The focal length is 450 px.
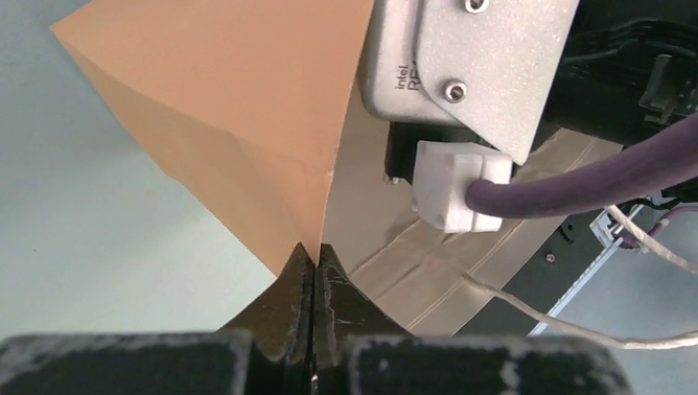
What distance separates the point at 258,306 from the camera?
90 mm

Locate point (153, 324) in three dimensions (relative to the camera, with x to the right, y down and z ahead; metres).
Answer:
(-0.151, 0.098, 0.336)

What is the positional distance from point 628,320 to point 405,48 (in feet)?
1.770

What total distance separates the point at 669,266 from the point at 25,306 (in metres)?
0.659

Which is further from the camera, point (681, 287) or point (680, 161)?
point (681, 287)

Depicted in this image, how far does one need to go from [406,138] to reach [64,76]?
325mm

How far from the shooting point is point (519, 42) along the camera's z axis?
103 millimetres

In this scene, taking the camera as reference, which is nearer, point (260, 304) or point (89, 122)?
point (260, 304)

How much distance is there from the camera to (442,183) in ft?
0.339

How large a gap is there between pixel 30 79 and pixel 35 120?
31 mm

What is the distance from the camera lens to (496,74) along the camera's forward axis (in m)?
0.106

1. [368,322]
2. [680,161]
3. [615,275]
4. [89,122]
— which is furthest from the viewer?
[615,275]

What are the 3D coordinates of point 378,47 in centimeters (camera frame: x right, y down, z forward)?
(0.7, -3.5, 10.4)

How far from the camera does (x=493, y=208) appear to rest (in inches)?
3.66

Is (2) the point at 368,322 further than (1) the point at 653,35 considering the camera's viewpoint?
No

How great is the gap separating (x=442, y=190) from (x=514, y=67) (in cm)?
3.3

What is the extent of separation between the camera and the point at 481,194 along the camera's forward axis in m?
0.096

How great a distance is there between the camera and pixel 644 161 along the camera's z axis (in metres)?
0.066

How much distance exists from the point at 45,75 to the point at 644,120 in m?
0.375

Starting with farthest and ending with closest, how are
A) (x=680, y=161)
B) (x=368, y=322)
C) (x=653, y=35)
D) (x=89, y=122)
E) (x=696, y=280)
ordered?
(x=696, y=280), (x=89, y=122), (x=653, y=35), (x=368, y=322), (x=680, y=161)

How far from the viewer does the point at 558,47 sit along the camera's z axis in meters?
0.105

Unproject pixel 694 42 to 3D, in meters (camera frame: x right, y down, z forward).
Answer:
(0.102, -0.046, 0.139)

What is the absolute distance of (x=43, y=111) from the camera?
0.321m
